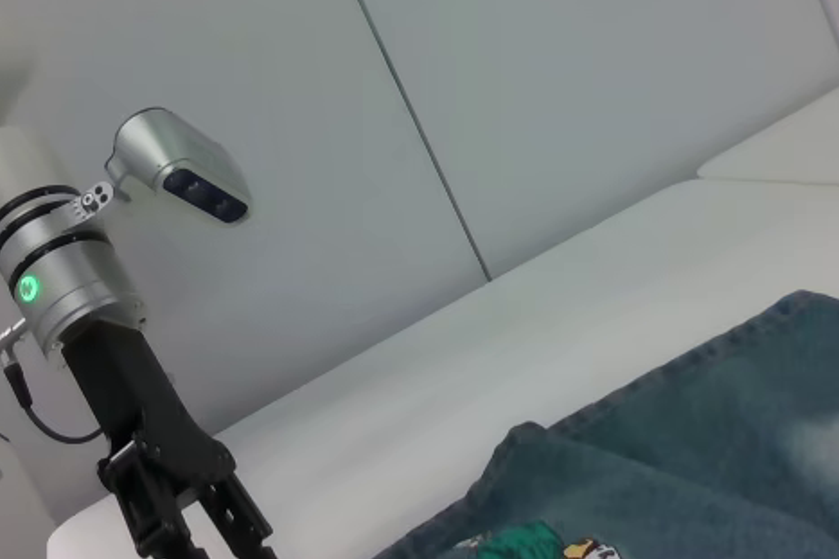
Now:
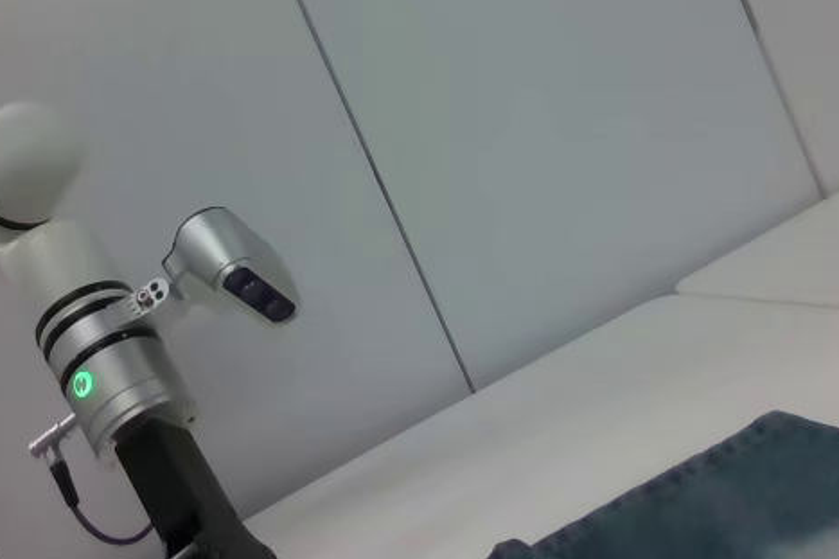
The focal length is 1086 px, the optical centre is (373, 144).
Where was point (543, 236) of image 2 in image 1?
[560, 123]
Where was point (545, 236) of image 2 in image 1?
[562, 123]
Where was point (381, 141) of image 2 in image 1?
[392, 28]
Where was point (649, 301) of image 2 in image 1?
[670, 186]
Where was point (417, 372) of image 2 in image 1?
[433, 263]
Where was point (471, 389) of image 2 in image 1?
[487, 278]
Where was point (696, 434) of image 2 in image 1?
[717, 315]
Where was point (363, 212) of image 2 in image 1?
[375, 103]
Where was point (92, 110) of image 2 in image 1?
[92, 2]
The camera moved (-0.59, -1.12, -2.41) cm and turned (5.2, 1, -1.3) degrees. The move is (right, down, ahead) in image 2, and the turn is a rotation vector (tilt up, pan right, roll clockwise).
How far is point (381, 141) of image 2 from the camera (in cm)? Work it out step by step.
Match in image 1: (392, 28)
Lens distortion: small
With the camera's turn undone = (392, 28) rotated by (-5.2, -1, 1.3) degrees = (374, 127)
Disparity in y = 127 - 141 = -14 px
Pixels from centre = 127 - 144 = -17 px
Depth = (focal length * move down - pixels from centre * move ahead) / disparity = (1086 * (-1.12) - (-17) * (-2.41)) / (-14) = (-1216.32 - 40.97) / (-14) = -1257.29 / (-14) = 89.8 cm
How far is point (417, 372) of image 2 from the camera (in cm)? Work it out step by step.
Match in image 1: (433, 263)
Lens distortion: small
With the camera's turn undone = (433, 263) rotated by (-5.2, -1, 1.3) degrees = (411, 365)
Disparity in y = 365 - 372 = -7 px, too small to triangulate
Depth ≈ 89.7 cm
